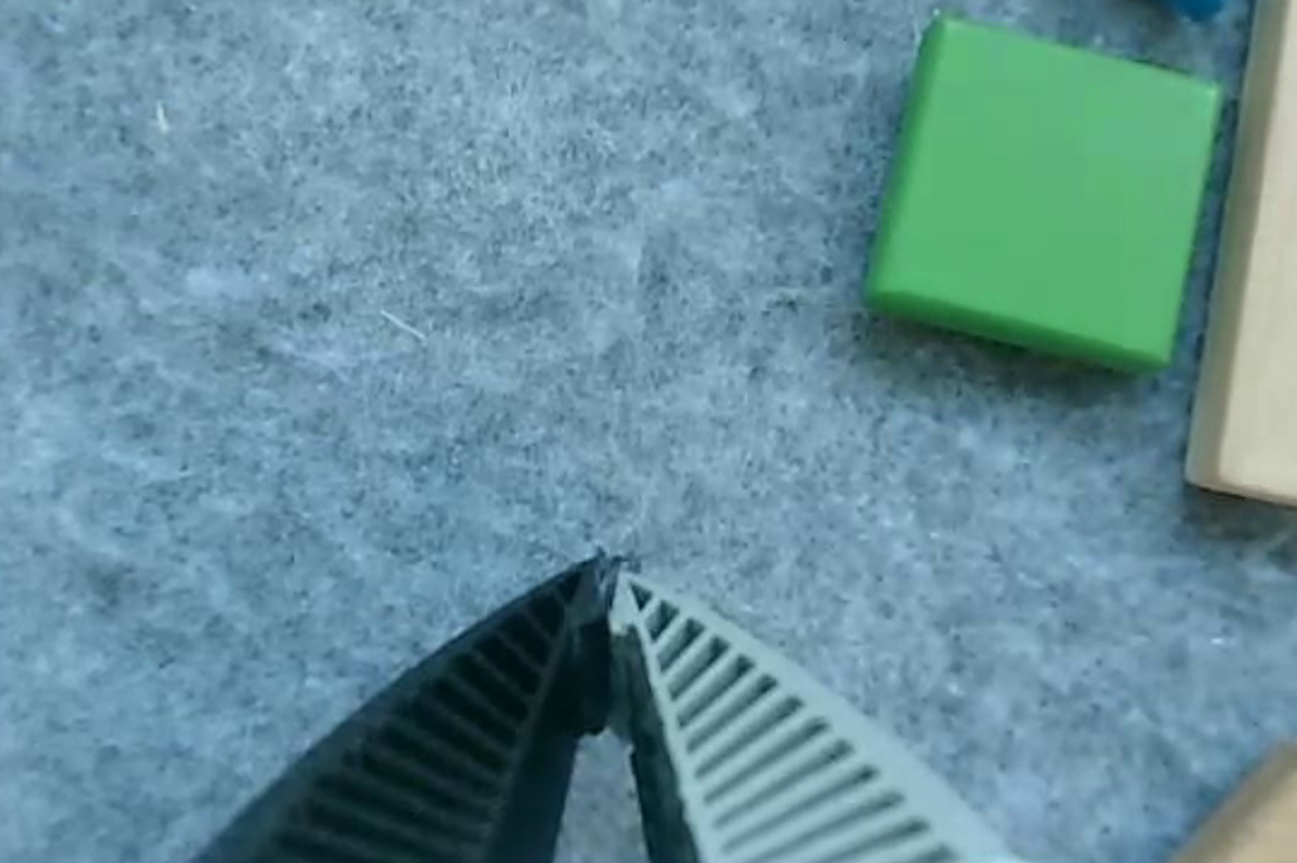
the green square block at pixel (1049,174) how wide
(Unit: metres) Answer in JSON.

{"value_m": 0.035}

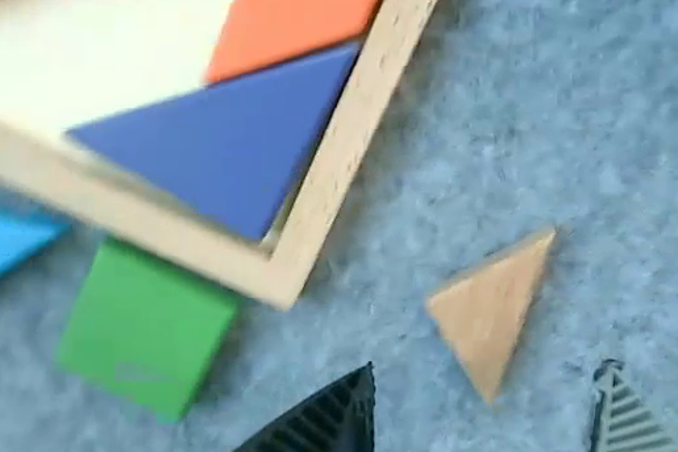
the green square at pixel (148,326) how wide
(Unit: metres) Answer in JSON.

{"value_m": 0.034}

